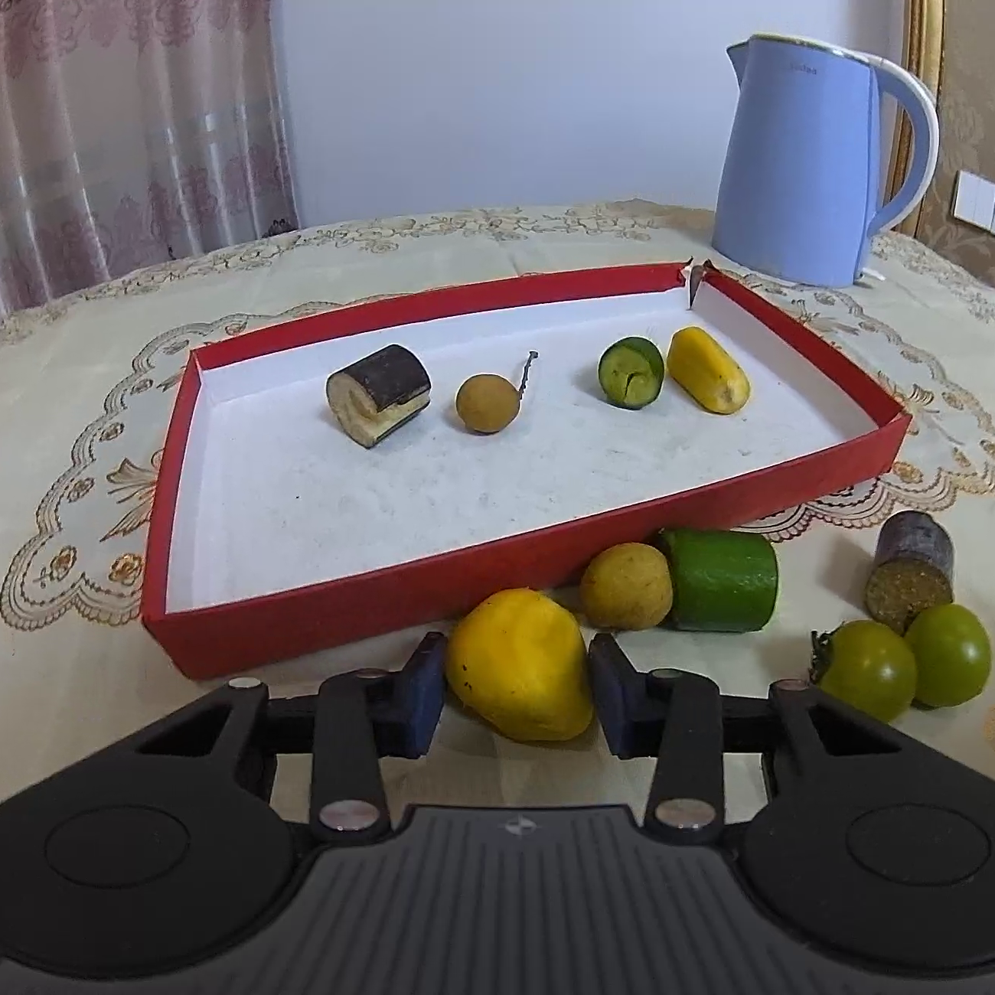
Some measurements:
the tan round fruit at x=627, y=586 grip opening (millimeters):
29
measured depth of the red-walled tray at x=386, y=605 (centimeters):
16.6
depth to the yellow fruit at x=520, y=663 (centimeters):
13.4
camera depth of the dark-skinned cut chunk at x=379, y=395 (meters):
0.229
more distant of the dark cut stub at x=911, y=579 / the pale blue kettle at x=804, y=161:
pale blue kettle
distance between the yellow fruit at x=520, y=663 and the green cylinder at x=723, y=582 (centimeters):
7.2
